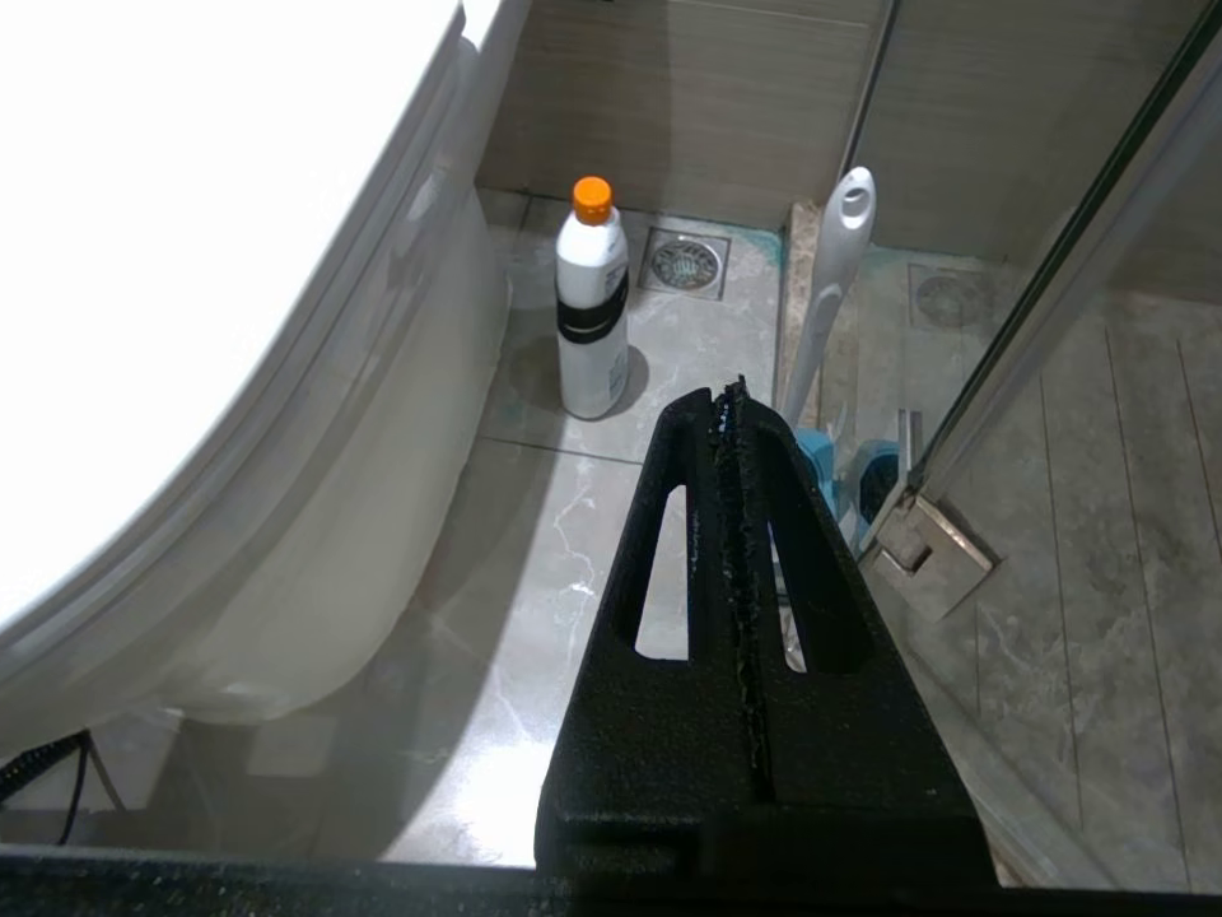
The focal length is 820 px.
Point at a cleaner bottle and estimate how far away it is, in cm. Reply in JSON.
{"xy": [591, 301], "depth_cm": 68.0}
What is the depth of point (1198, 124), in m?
0.248
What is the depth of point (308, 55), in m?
0.443
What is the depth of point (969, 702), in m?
0.640
